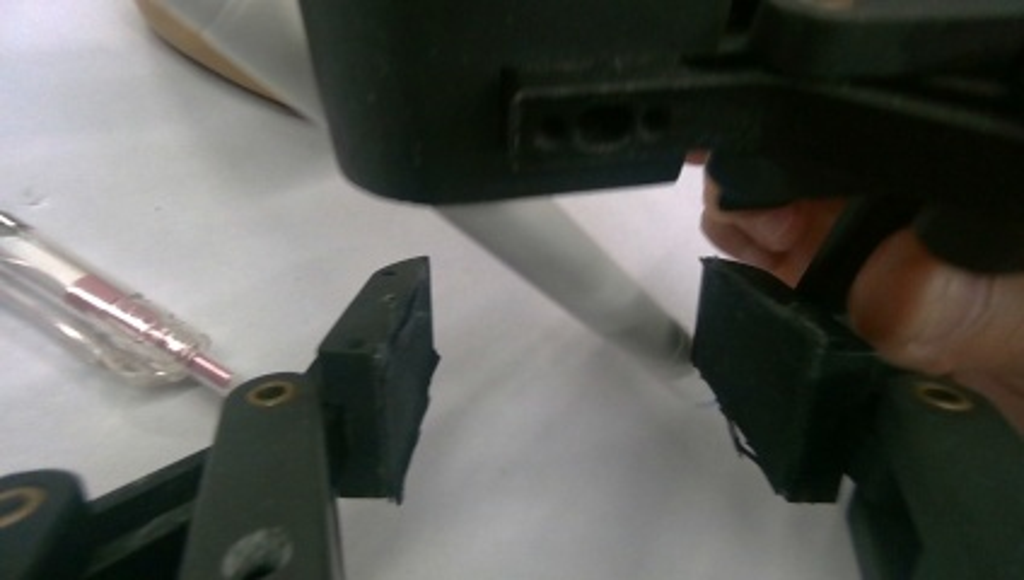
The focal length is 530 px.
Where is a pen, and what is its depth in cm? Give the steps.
Location: (121, 332)
Endpoints: (82, 353), (123, 288)
Size in the image = sqrt((123 - 82)**2 + (353 - 288)**2) = 77 px
Actual size ~ 1.6 cm
Distance = focal length * actual size / size in the image = 530 * 1.6 / 77 = 11.0 cm
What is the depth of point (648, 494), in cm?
16.2
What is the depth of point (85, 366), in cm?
11.0
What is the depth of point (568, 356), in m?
0.177
